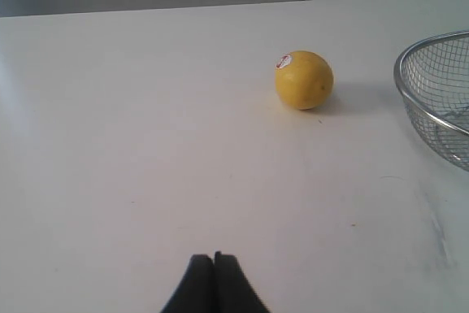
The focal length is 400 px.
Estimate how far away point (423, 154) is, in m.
0.356
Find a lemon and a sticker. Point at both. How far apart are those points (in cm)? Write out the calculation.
Lemon: at (306, 81), depth ≈ 38.2 cm
Sticker: at (284, 61), depth ≈ 39.9 cm
Difference in the image plane ≈ 3.0 cm
Depth difference = 39.9 − 38.2 = 1.7 cm
Total distance = √(difference in the image plane² + depth difference²) = √(3.0² + 1.7²) = 3.4 cm
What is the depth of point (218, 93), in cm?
44.9
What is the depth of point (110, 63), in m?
0.509
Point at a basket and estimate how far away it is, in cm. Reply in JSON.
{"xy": [436, 81], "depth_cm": 40.0}
